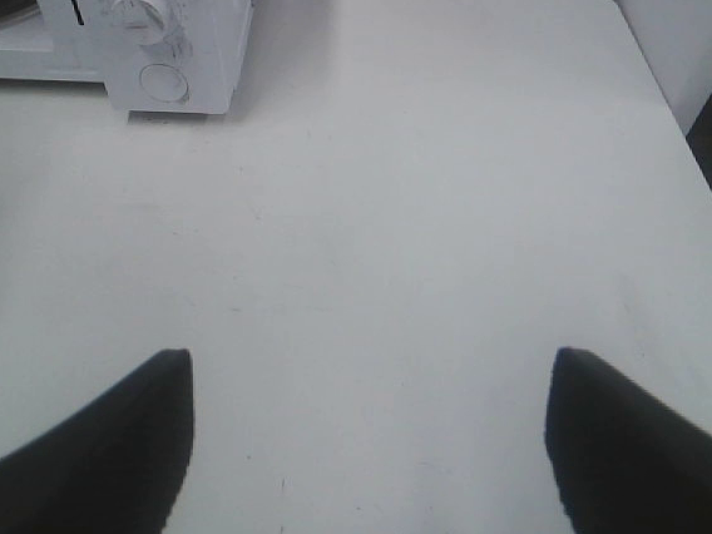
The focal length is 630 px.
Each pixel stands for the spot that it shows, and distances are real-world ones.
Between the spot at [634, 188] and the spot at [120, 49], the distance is 16.2 inches.
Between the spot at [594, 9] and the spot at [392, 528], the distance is 22.7 inches.
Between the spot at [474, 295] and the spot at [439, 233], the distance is 2.3 inches.
